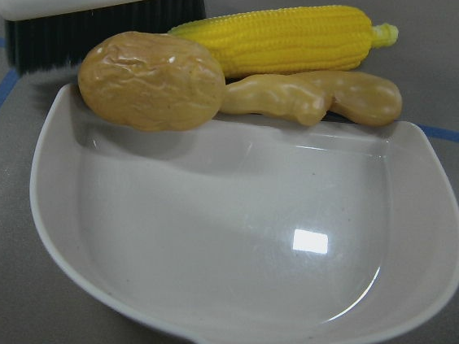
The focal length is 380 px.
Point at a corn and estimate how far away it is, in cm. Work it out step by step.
Pixel: (284, 41)
Opposite edges: (281, 8), (286, 73)
Apparent span = √((286 − 281)² + (73 − 8)²) = 65 px
Physical span ≈ 5.0 cm
Depth = focal length × physical span ÷ apparent span = 380 × 5.0 ÷ 65 = 29.2 cm
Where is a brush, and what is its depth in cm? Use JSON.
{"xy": [60, 12], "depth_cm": 23.0}
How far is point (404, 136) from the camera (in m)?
0.276
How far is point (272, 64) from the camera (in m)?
0.273
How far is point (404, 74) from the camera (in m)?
0.322
